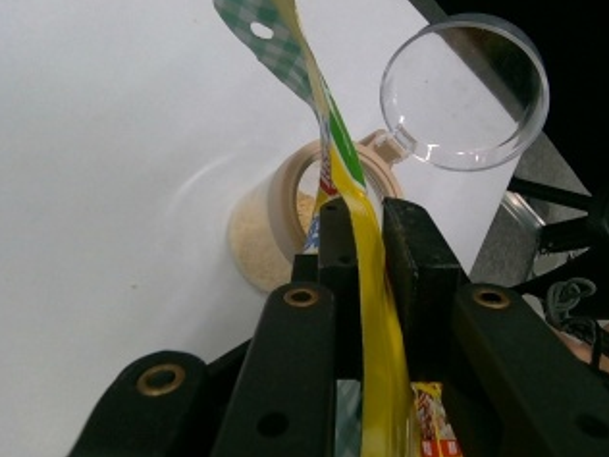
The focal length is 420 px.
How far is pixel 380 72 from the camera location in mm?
385

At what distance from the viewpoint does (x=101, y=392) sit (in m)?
0.240

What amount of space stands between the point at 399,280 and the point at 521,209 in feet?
5.203

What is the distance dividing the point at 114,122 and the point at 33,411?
0.562 ft

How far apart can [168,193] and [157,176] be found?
1.3cm

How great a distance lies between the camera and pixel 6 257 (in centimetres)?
23.4

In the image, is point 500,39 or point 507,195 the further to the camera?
point 507,195

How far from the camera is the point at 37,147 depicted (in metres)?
0.251

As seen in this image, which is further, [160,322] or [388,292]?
[160,322]

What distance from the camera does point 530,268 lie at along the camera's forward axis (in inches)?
57.61

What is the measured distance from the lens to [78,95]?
266 millimetres

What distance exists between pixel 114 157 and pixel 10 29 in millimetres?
93

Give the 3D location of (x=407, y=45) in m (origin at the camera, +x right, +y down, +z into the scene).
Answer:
(0.048, -0.085, 0.192)

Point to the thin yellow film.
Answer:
(372, 315)

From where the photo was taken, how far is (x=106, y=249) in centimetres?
25.6

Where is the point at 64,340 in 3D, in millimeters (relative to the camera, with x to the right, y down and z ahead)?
(-132, 62, 238)

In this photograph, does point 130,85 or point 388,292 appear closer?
point 388,292

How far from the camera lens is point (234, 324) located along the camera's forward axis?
280 millimetres
